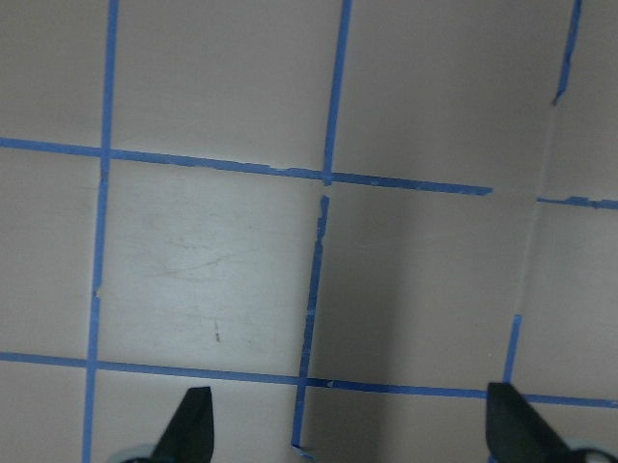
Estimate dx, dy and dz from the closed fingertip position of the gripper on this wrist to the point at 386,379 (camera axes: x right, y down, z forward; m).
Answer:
(0.075, 0.114, 0.365)

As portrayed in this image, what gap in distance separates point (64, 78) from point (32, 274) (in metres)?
0.216

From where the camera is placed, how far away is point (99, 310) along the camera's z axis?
1.650ft

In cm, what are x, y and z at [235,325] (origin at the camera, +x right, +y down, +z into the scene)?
(-8.7, 10.5, 51.1)

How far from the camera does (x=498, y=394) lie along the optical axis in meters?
0.136

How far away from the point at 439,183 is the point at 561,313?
213 mm

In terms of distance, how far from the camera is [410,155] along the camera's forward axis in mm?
492

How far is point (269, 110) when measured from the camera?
0.480m

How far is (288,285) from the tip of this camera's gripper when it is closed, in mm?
349

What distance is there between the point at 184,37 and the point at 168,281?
0.862 feet

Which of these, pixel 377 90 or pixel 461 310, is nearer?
pixel 377 90

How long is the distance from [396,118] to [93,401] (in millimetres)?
471

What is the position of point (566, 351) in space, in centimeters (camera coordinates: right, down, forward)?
(30.1, 14.0, 52.8)

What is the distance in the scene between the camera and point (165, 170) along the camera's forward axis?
485mm

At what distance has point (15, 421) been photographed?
516 millimetres

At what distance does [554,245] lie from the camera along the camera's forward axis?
51.0 centimetres

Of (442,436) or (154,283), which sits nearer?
(154,283)

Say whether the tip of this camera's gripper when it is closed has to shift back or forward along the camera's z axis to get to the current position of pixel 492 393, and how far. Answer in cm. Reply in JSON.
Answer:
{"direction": "back", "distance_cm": 2.1}

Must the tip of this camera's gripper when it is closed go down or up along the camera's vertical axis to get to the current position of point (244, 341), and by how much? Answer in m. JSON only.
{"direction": "down", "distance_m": 0.067}

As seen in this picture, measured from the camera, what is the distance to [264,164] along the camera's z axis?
0.488 m

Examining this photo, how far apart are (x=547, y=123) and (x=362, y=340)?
318 millimetres

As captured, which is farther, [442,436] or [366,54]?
[442,436]

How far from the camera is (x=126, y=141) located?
18.89 inches

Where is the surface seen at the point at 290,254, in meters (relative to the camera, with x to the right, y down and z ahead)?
(-0.024, 0.023, 0.502)

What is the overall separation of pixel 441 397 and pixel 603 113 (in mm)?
371
